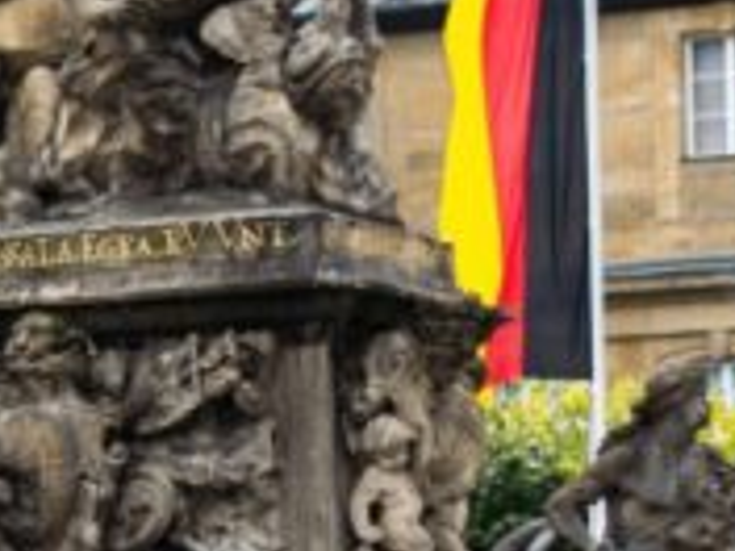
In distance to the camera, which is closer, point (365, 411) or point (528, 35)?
point (365, 411)

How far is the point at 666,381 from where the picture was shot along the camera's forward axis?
21977 mm

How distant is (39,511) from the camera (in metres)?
22.0

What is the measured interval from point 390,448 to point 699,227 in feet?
159

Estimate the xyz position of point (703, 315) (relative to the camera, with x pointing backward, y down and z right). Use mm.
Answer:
(-70989, 344, 2906)

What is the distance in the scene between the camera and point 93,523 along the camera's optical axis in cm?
2216

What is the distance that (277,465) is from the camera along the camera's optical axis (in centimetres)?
2241

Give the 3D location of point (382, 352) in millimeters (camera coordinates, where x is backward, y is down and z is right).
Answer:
(-22668, 214, 40)

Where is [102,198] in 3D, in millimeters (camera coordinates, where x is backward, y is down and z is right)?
(-22935, -217, -744)

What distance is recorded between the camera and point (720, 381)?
230 ft

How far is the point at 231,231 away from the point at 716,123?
159 ft

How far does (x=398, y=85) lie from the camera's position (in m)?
71.3

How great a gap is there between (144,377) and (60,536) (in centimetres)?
63

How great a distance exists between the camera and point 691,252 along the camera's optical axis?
71.0m

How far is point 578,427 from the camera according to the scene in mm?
53551

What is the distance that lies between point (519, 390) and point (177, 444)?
34726 millimetres

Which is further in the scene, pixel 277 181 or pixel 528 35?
pixel 528 35

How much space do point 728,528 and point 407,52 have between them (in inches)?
1936

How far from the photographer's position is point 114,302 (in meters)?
22.5

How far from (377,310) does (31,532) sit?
1.25 meters
